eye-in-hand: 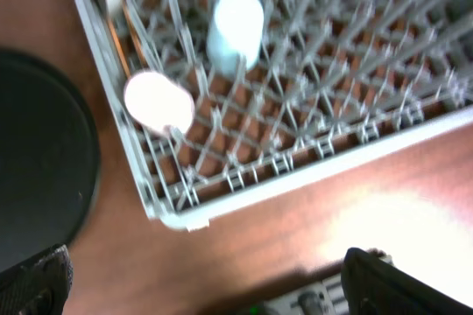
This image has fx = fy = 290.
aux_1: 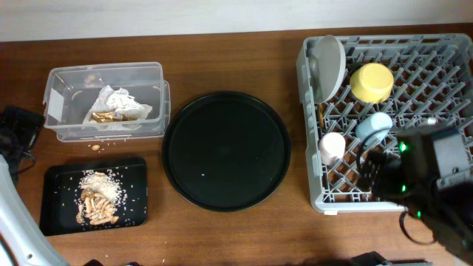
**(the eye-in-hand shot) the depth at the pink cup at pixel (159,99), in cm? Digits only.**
32.1

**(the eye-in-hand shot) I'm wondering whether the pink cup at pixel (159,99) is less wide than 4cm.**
no

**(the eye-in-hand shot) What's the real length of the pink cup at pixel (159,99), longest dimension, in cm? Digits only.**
10.0

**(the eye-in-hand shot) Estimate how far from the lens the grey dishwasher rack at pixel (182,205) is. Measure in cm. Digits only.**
39.9

